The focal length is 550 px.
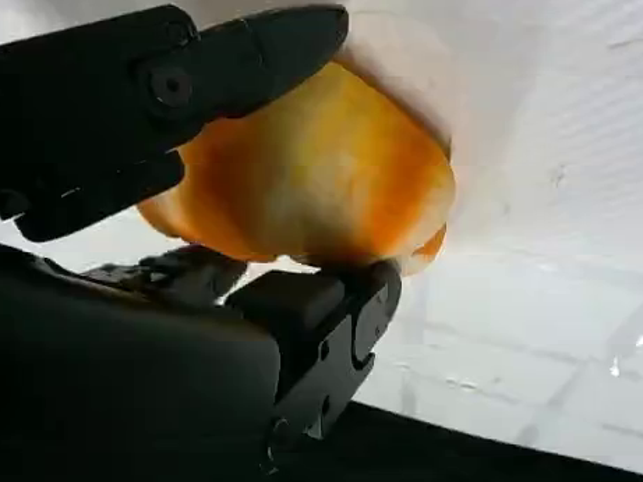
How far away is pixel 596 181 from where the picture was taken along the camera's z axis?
6.37 inches

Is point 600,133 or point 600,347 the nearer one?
point 600,133

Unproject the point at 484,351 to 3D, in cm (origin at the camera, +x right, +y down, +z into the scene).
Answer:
(8.8, 6.0, 30.5)

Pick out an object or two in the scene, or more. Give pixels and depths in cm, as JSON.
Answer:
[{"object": "bread roll", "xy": [318, 172], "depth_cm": 13.4}]

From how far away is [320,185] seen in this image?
13.5 cm

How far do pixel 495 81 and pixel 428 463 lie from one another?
597mm

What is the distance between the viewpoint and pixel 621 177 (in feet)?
0.516

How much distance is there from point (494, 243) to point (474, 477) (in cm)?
51.8

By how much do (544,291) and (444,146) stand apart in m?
0.094

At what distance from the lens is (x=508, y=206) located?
0.186m

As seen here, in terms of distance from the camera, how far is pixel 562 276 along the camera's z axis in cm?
21.5

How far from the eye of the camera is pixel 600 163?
0.508 feet

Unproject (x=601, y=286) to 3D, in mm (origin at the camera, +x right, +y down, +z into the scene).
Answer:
(105, 17, 212)

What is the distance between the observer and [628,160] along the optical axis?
15.1 centimetres

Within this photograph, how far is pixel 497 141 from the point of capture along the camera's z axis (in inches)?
6.28

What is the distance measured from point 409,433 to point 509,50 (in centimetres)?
60.2

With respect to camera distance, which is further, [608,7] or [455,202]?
[455,202]
